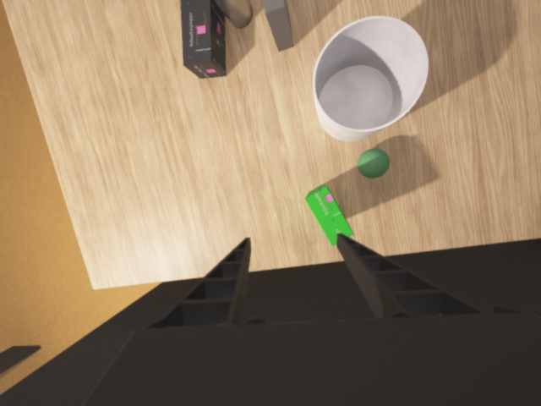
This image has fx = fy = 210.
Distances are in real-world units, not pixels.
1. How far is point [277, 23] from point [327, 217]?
25.7 cm.
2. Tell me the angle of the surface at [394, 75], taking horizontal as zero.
88°.
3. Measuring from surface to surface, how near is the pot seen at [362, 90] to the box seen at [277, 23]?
7.2 cm.
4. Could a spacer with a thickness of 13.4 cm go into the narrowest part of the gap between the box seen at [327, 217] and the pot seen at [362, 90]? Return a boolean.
False
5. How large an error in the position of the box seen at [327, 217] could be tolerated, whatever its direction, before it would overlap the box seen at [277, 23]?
21.6 cm.
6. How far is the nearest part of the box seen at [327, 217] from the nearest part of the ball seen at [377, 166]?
5.0 cm.
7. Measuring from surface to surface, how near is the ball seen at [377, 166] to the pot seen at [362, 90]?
1.7 cm.
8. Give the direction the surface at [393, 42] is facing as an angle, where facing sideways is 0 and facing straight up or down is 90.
1°.
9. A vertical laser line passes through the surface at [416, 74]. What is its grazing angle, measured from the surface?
1°.
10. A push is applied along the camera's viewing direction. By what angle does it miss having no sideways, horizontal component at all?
16°.
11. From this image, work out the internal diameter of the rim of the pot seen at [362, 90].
10.9 cm.
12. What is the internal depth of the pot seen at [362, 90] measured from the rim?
9.3 cm.
